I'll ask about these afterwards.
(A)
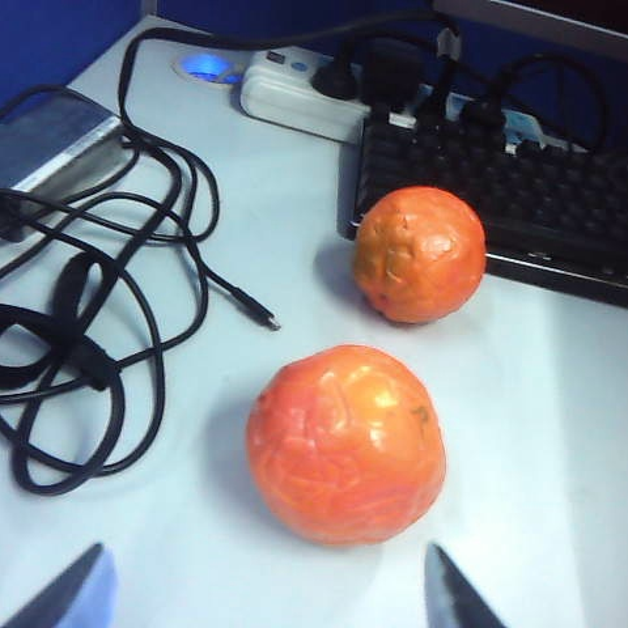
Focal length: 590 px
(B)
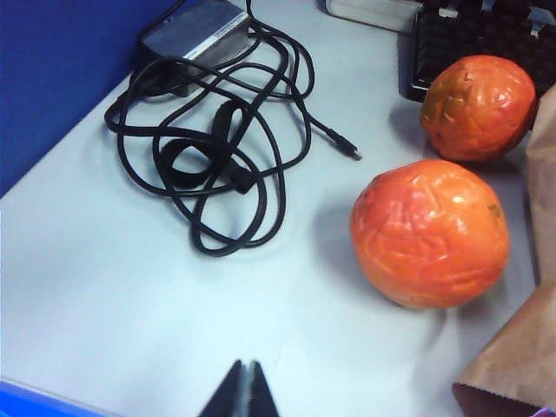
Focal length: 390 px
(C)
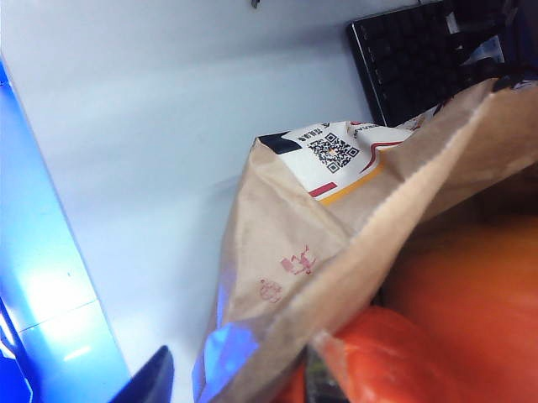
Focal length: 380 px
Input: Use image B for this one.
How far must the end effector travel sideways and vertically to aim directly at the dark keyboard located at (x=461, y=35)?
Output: 17.4 centimetres to the right, then 4.2 centimetres up
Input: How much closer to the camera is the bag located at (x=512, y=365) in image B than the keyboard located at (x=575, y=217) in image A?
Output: 25.9 centimetres
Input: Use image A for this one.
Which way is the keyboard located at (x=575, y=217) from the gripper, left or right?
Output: right
